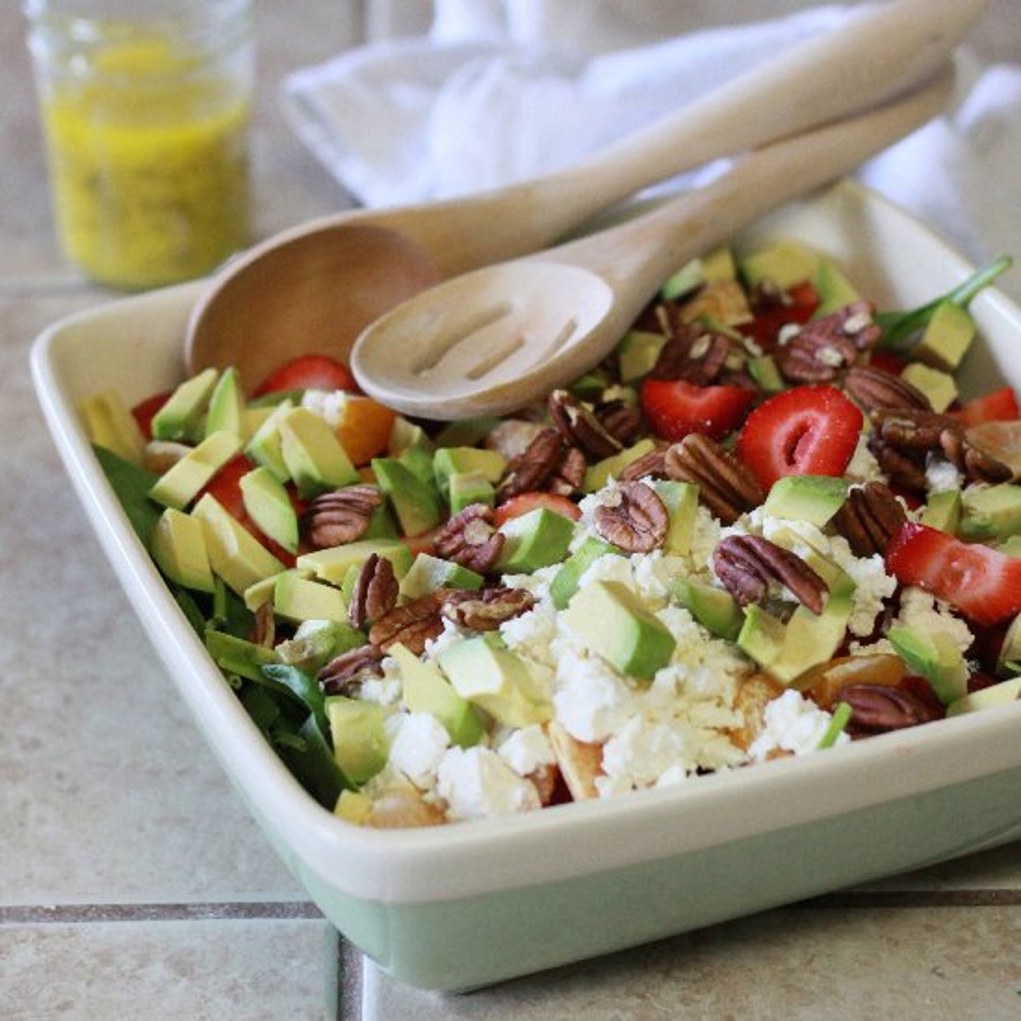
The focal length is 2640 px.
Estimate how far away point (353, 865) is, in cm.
49.5
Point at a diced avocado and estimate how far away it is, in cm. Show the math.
Location: (797, 635)
Edges: (749, 656), (852, 607)
Span in pixels = √((852 − 749)² + (656 − 607)²) = 114 px
Physical span ≈ 2.4 cm
Depth = focal length × physical span ÷ span in pixels = 2640 × 2.4 ÷ 114 = 55.6 cm
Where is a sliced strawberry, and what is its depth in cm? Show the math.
Location: (801, 435)
Edges: (739, 453), (860, 414)
Span in pixels = √((860 − 739)² + (453 − 414)²) = 127 px
Physical span ≈ 3.0 cm
Depth = focal length × physical span ÷ span in pixels = 2640 × 3.0 ÷ 127 = 62.4 cm
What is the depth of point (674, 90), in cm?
80.4
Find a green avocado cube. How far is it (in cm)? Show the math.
Location: (619, 630)
Edges: (576, 594), (665, 665)
Span in pixels = √((665 − 576)² + (665 − 594)²) = 114 px
Physical span ≈ 2.3 cm
Depth = focal length × physical span ÷ span in pixels = 2640 × 2.3 ÷ 114 = 53.3 cm
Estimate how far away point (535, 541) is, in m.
0.58
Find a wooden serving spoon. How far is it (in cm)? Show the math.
Location: (591, 283)
Edges: (374, 394), (953, 77)
Span in pixels = √((953 − 374)² + (394 − 77)²) = 660 px
Physical span ≈ 16.7 cm
Depth = focal length × physical span ÷ span in pixels = 2640 × 16.7 ÷ 660 = 66.8 cm
